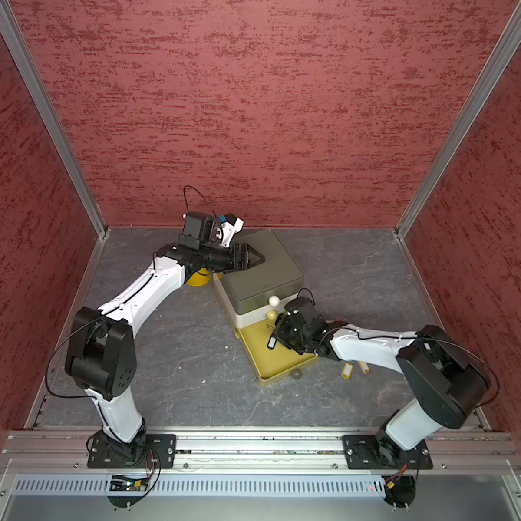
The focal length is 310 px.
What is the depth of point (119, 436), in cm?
61.6
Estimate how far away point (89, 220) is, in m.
1.197
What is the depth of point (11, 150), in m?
0.778
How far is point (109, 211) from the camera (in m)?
1.212
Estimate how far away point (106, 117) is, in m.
0.923
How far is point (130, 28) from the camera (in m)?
0.755
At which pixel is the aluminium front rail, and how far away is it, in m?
(20, 452), 0.767 m
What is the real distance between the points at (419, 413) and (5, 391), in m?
0.905
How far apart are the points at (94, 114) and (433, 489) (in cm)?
130.4
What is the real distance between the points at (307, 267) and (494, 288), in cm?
52.2
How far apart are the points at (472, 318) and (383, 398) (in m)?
0.353
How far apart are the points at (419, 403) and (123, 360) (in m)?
0.466
